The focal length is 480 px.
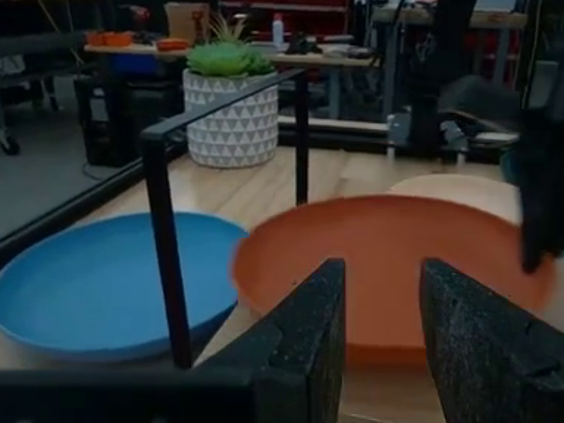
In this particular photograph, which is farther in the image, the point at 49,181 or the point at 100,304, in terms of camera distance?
the point at 49,181

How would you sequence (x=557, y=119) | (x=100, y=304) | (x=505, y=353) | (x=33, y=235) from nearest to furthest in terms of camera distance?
(x=505, y=353), (x=557, y=119), (x=100, y=304), (x=33, y=235)

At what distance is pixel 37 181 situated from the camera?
2875 millimetres

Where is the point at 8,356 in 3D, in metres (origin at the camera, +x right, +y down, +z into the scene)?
(-0.181, 0.097, 0.346)

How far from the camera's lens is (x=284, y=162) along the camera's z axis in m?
0.701

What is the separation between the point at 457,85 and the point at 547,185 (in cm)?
8.2

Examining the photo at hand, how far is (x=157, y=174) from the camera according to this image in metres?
0.213

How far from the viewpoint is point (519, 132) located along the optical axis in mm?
271

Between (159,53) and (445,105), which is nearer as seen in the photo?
(445,105)

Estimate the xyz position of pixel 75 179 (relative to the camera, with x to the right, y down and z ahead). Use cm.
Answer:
(-115.9, -18.2, 287.7)

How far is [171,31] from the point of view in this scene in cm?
347.9

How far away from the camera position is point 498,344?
0.063m

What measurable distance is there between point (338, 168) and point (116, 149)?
9.019 ft

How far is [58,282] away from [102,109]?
294.4 cm

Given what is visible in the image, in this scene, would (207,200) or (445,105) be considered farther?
(207,200)

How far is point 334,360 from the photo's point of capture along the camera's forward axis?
3.21 inches

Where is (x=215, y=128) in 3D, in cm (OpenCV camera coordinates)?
(-8.7, -11.2, 65.5)

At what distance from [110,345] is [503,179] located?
54.3 cm

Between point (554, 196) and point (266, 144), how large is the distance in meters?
0.467

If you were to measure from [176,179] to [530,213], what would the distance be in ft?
1.506

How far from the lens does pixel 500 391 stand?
0.061 meters

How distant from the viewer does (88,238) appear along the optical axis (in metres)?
0.452

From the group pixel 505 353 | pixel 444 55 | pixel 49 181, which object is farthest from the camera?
pixel 49 181
